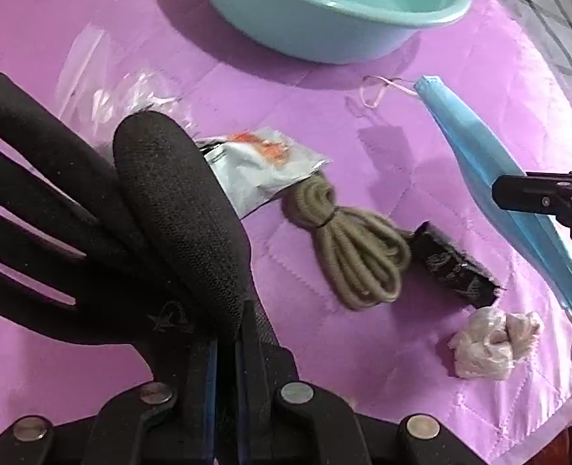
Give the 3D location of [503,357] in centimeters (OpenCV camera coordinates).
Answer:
(14.7, 8.3, 23.4)

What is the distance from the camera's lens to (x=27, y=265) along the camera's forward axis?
0.096 m

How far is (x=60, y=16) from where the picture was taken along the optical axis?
28.1cm

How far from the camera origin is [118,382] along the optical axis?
0.699ft

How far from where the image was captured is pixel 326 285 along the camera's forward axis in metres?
0.266

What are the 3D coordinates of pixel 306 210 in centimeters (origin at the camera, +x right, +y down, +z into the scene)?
(1.3, -1.3, 25.5)

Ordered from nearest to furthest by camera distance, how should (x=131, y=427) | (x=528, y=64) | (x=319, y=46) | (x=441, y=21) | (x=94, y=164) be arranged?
(x=131, y=427) < (x=94, y=164) < (x=441, y=21) < (x=319, y=46) < (x=528, y=64)

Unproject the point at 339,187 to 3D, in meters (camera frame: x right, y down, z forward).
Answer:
(0.039, -0.032, 0.292)

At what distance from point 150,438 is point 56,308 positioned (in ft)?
0.205

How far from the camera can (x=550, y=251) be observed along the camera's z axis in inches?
7.65

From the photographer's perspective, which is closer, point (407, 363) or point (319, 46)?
point (407, 363)

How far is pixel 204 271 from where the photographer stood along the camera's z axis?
0.319ft

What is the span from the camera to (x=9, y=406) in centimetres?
18.7

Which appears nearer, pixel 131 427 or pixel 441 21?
pixel 131 427

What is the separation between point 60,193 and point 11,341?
16.6 centimetres

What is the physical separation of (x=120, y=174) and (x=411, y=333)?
0.235m

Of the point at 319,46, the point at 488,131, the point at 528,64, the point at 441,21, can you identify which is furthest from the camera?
the point at 528,64

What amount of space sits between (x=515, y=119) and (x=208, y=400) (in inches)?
16.52

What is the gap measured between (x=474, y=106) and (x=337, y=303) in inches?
9.75

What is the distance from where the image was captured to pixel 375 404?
24.8 cm

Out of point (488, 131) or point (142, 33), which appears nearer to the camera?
point (488, 131)

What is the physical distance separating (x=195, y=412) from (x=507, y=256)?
31.2 centimetres

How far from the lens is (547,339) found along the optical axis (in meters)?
0.294
